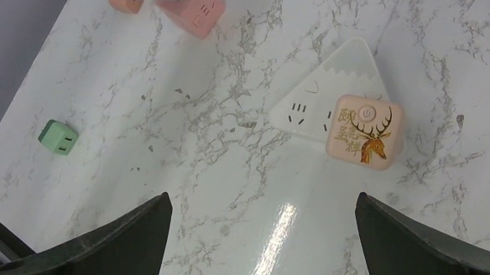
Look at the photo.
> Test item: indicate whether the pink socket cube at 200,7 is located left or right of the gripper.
left
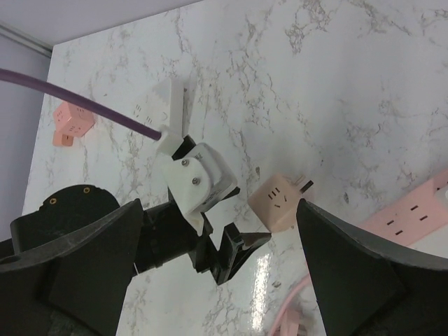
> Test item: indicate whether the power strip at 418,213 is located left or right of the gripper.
right
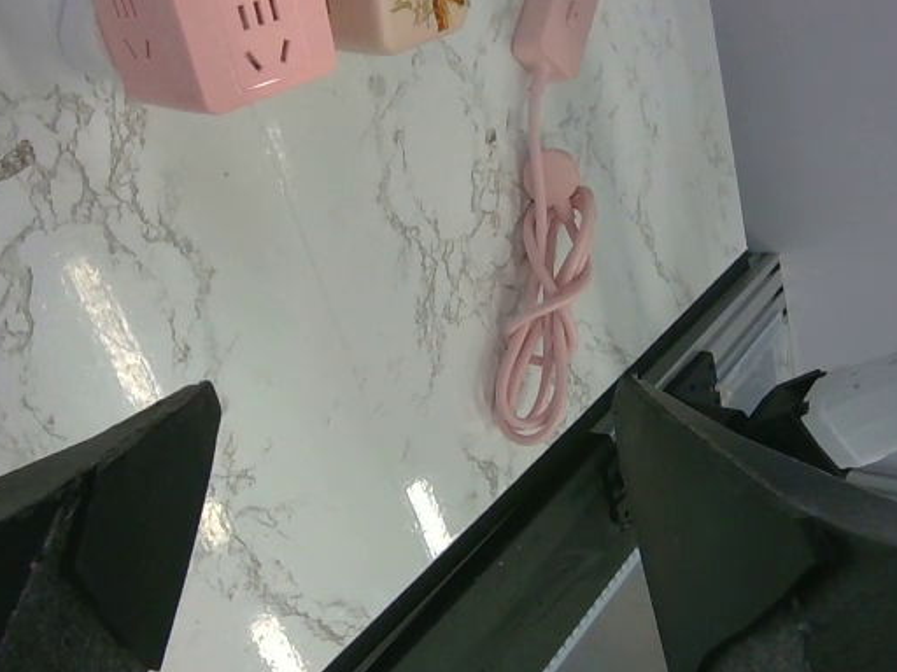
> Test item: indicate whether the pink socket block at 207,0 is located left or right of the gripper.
left
